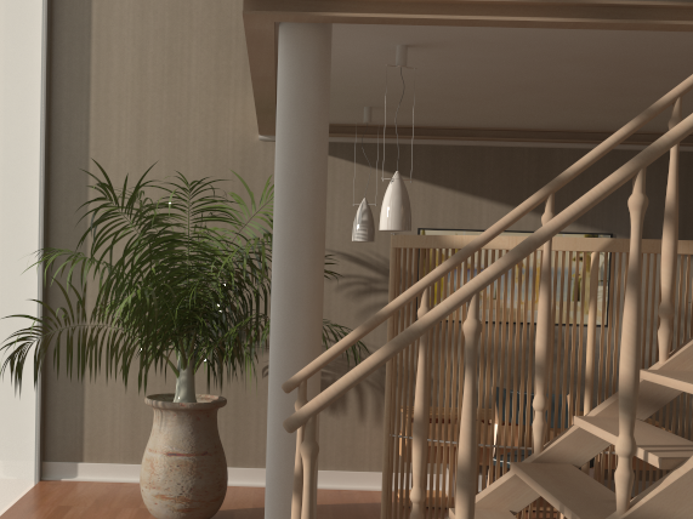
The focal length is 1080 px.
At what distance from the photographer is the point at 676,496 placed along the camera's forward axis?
2.88m

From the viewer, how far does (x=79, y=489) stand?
22.8ft

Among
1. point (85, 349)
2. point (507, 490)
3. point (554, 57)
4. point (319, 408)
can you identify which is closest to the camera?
point (319, 408)

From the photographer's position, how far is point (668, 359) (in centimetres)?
385

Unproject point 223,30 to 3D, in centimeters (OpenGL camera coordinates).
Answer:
(-83, 154, -735)

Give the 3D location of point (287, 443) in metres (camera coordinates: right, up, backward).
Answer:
(-0.22, -0.69, -4.01)

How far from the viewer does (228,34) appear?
7.35 metres

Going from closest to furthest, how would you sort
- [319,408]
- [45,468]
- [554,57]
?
[319,408] < [554,57] < [45,468]

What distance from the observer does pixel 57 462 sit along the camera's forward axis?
7.23 meters

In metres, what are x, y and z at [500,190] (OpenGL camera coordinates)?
(1.04, 0.46, -7.46)

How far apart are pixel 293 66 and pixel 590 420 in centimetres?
166

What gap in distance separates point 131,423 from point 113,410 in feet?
0.51

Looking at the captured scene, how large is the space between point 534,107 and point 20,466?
384cm

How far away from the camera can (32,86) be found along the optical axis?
22.4ft

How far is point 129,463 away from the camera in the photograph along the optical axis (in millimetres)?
7276

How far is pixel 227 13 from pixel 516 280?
8.73 feet

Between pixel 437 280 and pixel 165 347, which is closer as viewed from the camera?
pixel 437 280

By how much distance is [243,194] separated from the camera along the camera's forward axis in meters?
7.34

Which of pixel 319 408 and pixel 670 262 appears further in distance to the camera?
pixel 670 262

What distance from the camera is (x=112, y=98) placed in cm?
730

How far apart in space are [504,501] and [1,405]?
3.50m

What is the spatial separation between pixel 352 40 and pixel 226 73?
2.81m

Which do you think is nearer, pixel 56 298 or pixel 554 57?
pixel 554 57
